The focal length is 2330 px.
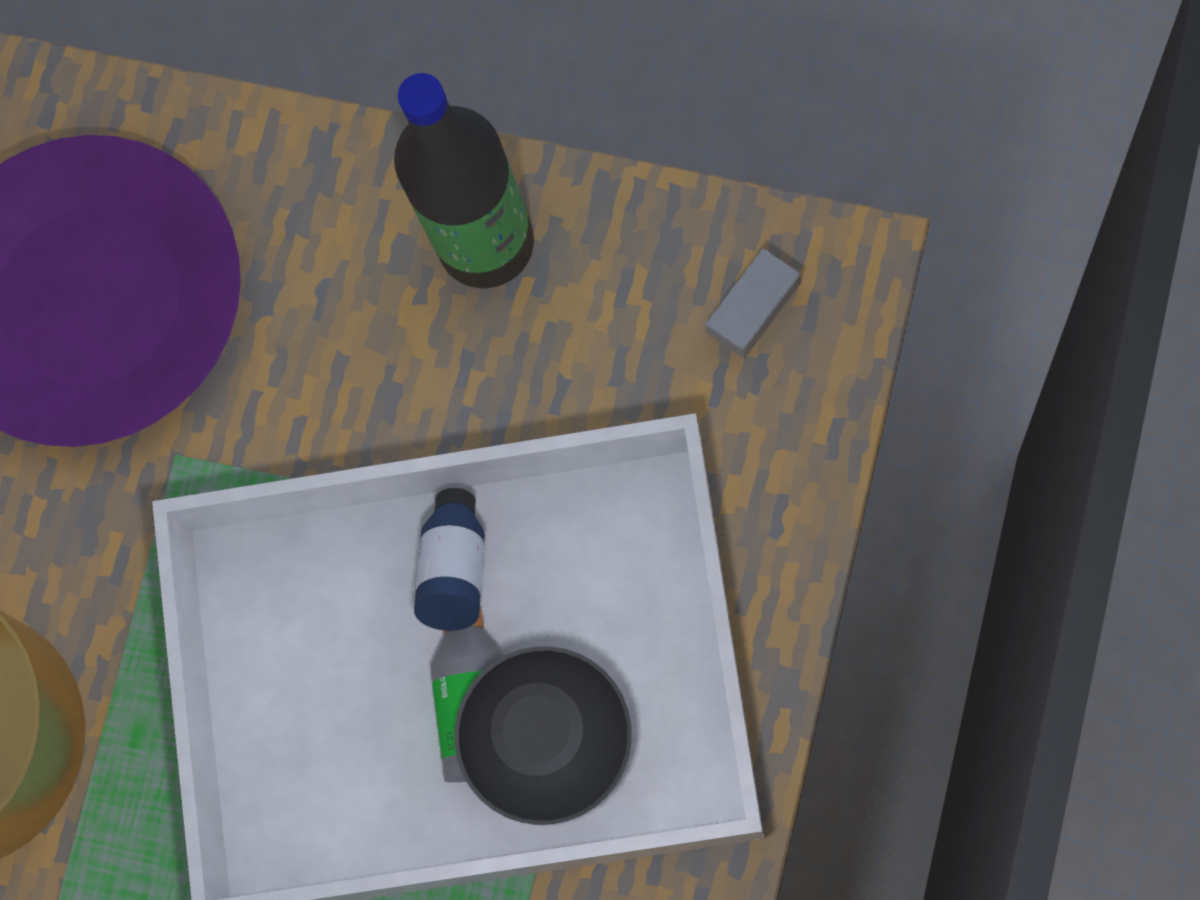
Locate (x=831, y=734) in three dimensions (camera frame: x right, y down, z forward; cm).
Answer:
(24.0, 29.5, 241.3)

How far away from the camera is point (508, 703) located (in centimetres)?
165.1

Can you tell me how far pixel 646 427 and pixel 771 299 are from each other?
0.495ft

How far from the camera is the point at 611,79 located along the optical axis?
2602mm

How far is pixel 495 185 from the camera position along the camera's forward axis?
1.618 metres

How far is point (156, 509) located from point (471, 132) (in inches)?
14.44

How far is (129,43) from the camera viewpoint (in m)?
2.666

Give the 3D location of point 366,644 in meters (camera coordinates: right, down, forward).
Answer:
(-0.173, 0.144, 1.729)

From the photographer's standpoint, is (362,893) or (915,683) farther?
(915,683)

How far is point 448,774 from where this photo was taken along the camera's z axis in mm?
1657

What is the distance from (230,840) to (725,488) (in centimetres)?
44.7

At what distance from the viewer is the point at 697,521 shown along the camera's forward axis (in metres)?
1.727

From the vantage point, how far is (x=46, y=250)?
71.91 inches

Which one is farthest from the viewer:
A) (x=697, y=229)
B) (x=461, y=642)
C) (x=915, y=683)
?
(x=915, y=683)

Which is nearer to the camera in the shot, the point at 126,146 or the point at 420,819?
the point at 420,819

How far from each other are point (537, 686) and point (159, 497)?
0.342 metres

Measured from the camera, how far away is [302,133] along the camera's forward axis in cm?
183.4
